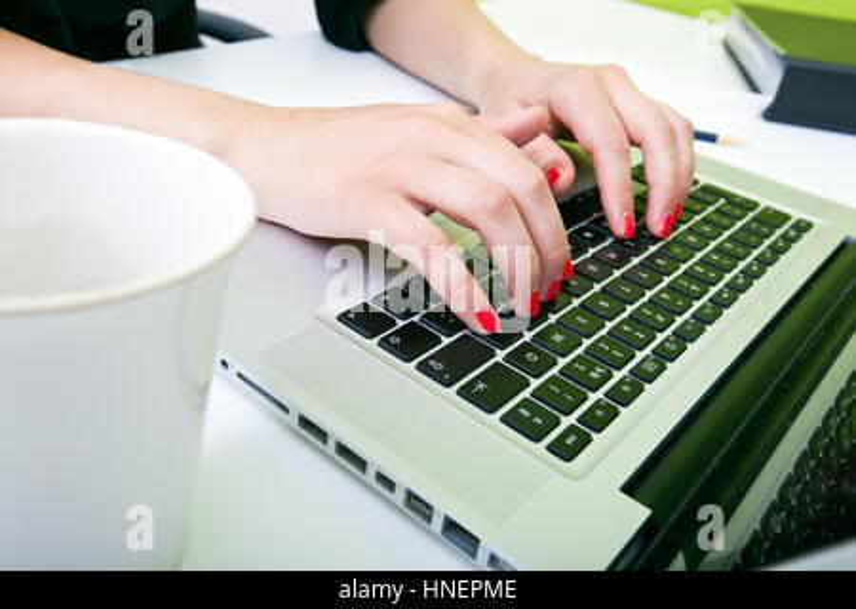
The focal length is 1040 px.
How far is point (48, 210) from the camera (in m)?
0.317
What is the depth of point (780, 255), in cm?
53.5
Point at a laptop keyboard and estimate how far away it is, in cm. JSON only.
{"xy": [588, 314], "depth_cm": 45.6}
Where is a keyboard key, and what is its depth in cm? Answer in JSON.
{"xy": [455, 360], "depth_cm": 41.6}
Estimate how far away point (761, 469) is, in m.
0.401
